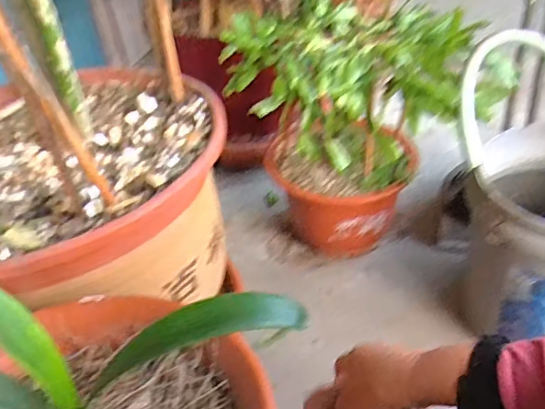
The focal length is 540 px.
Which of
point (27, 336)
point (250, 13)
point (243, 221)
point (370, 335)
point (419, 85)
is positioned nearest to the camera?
point (27, 336)

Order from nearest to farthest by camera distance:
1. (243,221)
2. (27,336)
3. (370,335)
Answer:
(27,336)
(370,335)
(243,221)

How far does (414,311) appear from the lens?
0.831 m

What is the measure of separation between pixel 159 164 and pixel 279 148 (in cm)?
39.3

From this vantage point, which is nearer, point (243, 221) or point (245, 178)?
point (243, 221)

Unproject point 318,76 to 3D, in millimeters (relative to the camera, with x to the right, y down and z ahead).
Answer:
(63, -171, 721)

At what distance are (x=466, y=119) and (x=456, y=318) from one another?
0.331 m

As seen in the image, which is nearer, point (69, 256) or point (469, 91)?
point (69, 256)

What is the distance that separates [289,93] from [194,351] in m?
0.398

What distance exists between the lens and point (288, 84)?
72.6cm

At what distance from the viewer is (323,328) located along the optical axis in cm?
84.4

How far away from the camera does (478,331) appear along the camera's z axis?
0.756 meters

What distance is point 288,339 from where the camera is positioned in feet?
2.689

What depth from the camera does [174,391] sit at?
43.3 cm

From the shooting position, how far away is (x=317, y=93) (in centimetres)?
71.4

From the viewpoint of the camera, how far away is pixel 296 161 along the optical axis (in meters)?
0.923

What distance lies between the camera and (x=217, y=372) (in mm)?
439

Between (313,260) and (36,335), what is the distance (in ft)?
2.203

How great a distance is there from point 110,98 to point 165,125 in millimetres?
118

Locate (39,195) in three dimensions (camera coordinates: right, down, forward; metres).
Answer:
(-0.223, -0.008, 0.556)

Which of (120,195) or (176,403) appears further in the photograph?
(120,195)

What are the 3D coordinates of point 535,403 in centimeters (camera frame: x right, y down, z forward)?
(17.6, 13.4, 33.8)

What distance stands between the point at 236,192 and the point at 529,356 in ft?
2.858
